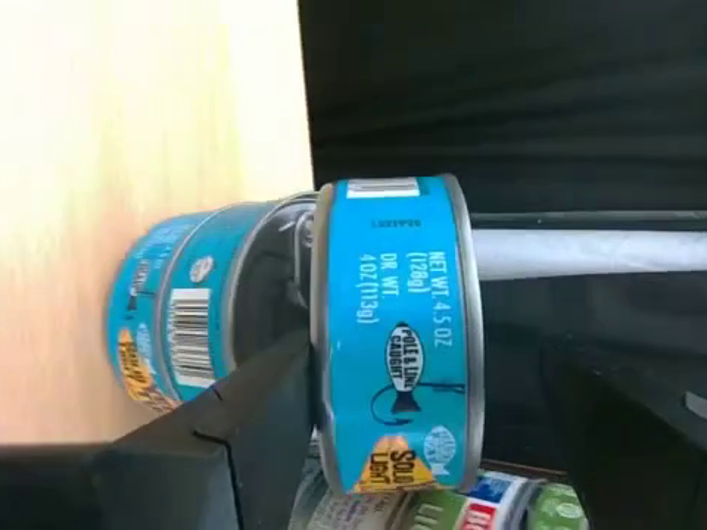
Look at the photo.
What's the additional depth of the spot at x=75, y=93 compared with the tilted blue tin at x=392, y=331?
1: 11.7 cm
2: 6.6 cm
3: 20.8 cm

2

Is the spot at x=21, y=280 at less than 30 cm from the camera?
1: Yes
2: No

1

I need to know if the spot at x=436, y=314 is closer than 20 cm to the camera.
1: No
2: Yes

2

